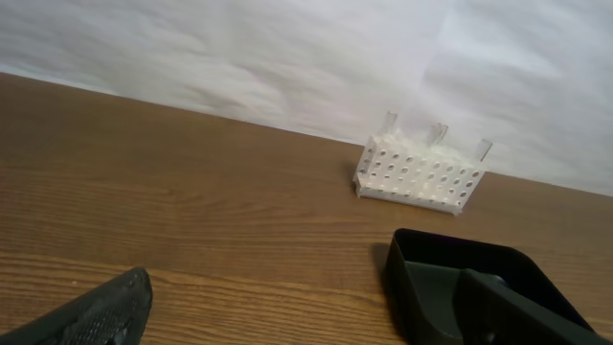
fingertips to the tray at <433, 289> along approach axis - 0.189 m.
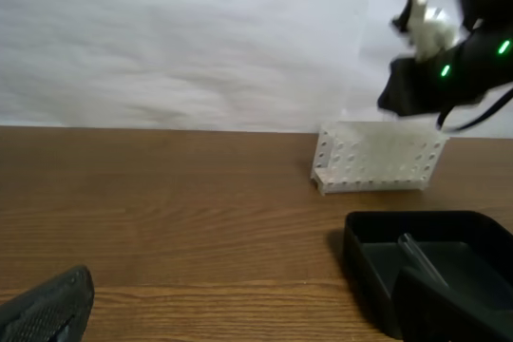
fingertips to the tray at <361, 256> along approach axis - 0.174 m.
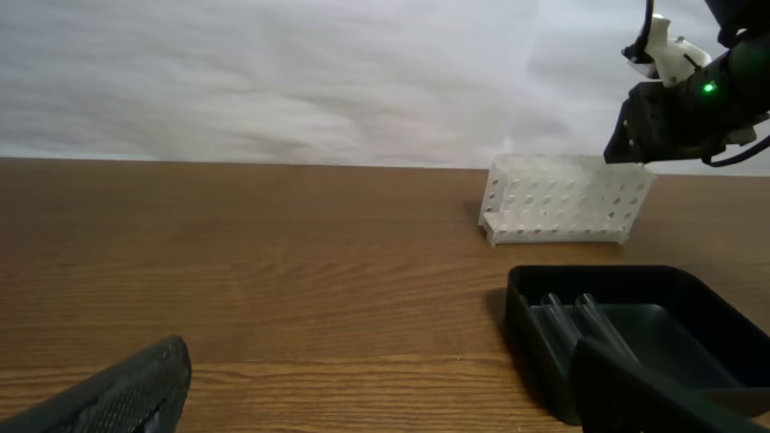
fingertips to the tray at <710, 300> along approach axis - 0.220 m.
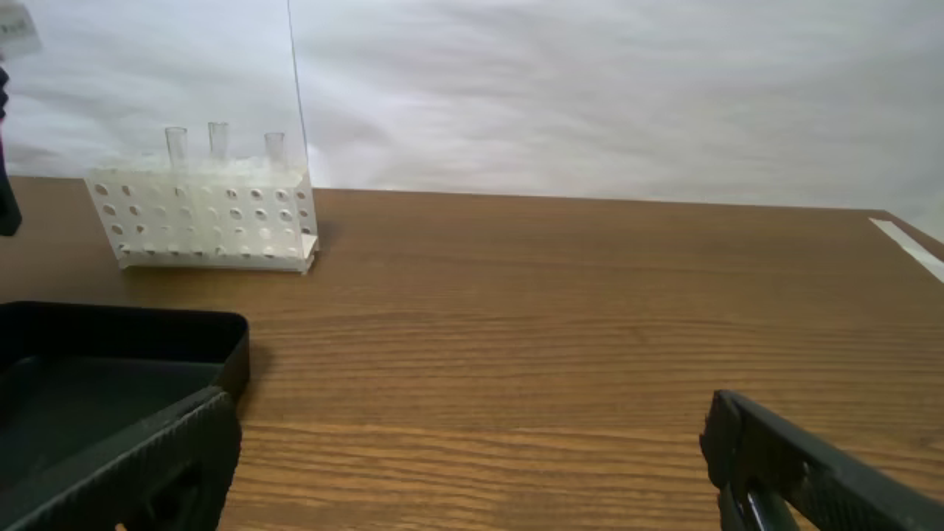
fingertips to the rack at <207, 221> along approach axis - 0.309 m.
